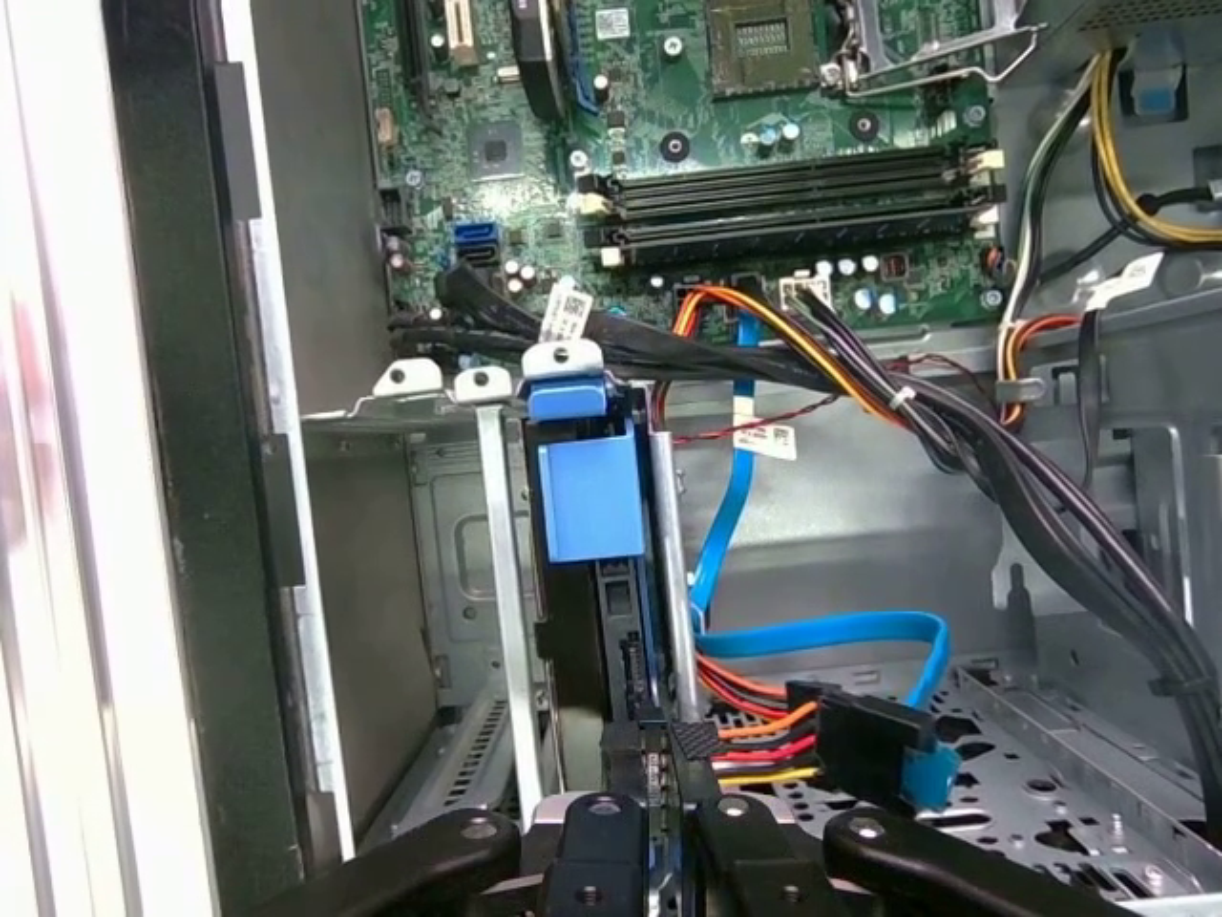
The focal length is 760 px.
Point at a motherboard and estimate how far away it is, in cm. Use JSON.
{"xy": [634, 151], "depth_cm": 30.2}
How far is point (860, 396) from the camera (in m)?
0.251
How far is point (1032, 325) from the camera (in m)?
0.279
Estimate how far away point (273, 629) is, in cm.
15.4
